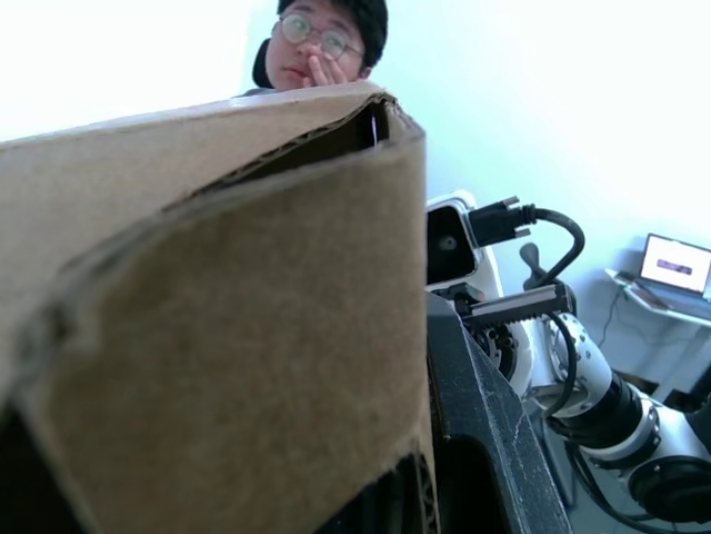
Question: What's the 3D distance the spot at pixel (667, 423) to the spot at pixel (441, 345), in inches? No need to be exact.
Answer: They're about 14 inches apart.

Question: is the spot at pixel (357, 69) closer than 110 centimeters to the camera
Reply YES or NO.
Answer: YES.

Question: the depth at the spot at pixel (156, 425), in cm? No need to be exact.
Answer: Somewhere near 5 centimeters.

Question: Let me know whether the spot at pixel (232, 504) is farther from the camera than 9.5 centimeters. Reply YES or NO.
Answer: NO.

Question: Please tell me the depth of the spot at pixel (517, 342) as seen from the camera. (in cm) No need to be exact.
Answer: The depth is 25 centimeters.

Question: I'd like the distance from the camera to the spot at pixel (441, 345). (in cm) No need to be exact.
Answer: Estimated at 7 centimeters.

